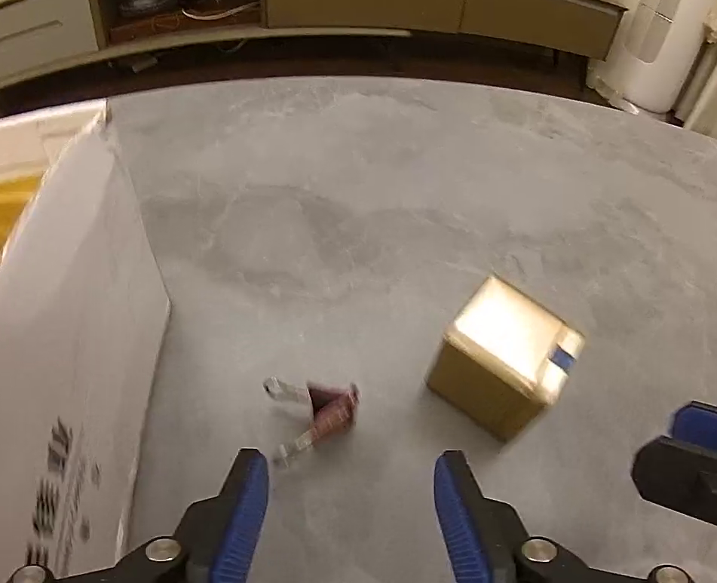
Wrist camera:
Measured from the camera, the closer of pixel (90,215) and pixel (38,329) is pixel (38,329).
Along the camera's viewing axis, pixel (587,189) is 34 centimetres out.
Pixel (96,81) lies at roughly 131 centimetres from the camera.
